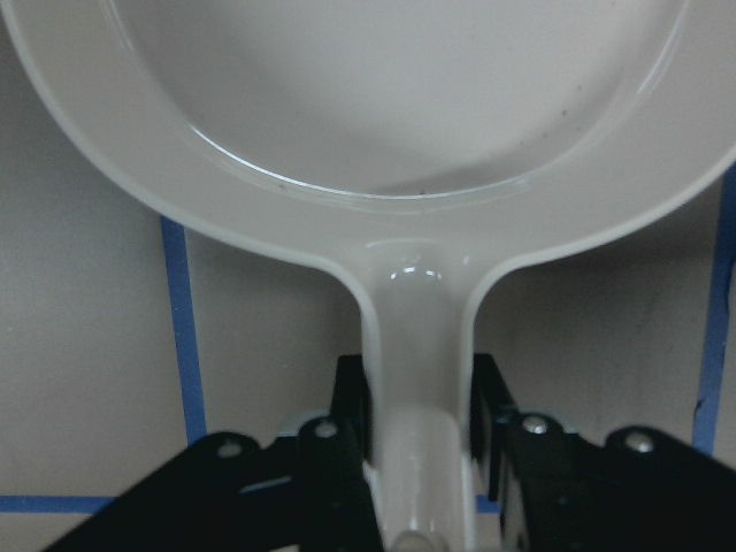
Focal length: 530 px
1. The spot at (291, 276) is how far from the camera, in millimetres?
Approx. 235 millimetres.
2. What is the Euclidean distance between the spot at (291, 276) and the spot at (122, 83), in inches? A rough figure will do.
Approx. 4 inches.
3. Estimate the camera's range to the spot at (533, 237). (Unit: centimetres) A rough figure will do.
Approx. 16 centimetres.
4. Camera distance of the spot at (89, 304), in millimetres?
Approx. 238 millimetres.
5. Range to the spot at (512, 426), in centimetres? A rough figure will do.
Approx. 11 centimetres.
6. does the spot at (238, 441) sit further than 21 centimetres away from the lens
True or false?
False.
